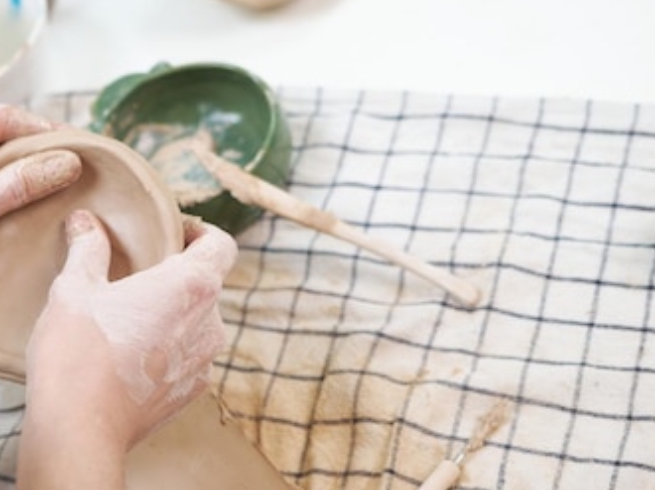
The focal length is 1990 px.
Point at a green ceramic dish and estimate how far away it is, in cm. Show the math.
Position in the image: (201, 122)
Edge pixels: (106, 88), (286, 173)
Span in the image = √((286 − 106)² + (173 − 88)²) = 199 px
True span ≈ 12.5 cm
Depth = focal length × true span ÷ span in the image = 1990 × 12.5 ÷ 199 = 125.0 cm
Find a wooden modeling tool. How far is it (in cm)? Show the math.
Position in the image: (328, 223)
Edge pixels: (191, 149), (481, 298)
Span in the image = √((481 − 191)² + (298 − 149)²) = 326 px
True span ≈ 18.7 cm
Depth = focal length × true span ÷ span in the image = 1990 × 18.7 ÷ 326 = 114.2 cm
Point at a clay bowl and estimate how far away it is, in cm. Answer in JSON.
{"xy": [40, 250], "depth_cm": 103.6}
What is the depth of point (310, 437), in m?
1.11
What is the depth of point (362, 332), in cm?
114.6
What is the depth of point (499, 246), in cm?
116.2
